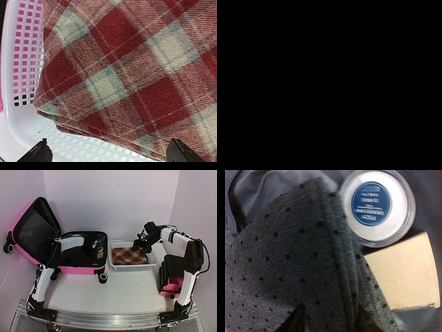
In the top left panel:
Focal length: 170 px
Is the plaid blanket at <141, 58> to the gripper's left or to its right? Right.
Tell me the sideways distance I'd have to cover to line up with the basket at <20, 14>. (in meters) Left: 0.123 meters.
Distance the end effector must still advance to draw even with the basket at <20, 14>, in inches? 6.0 inches.
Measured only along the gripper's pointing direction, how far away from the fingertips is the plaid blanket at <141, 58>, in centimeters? 10.1 centimeters.
